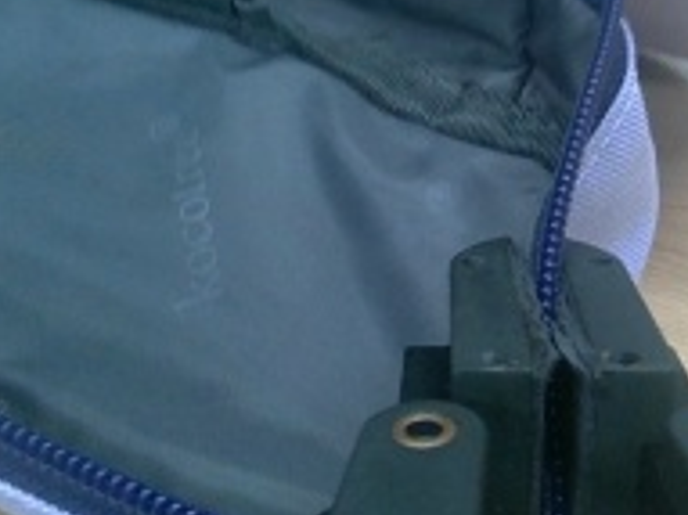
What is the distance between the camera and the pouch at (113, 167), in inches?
7.8 in.

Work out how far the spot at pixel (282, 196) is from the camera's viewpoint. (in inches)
7.2 in.

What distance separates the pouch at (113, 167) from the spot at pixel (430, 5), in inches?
3.4 in.

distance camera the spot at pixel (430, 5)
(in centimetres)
19.1 cm.

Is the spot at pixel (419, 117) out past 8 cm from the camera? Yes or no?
Yes.

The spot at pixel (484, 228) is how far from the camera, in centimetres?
16.6 cm.

